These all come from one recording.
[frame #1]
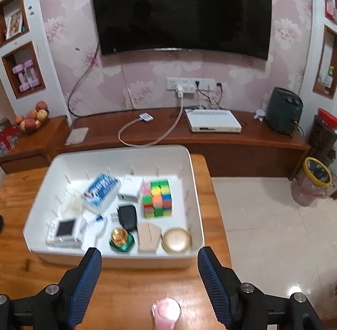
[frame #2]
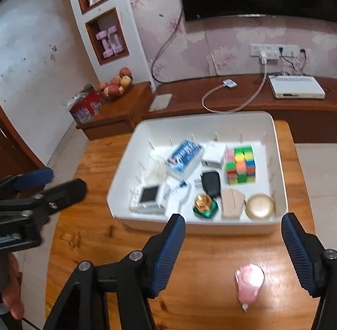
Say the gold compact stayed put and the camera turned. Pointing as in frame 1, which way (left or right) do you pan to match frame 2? Left
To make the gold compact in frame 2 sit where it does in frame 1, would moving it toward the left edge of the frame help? Yes
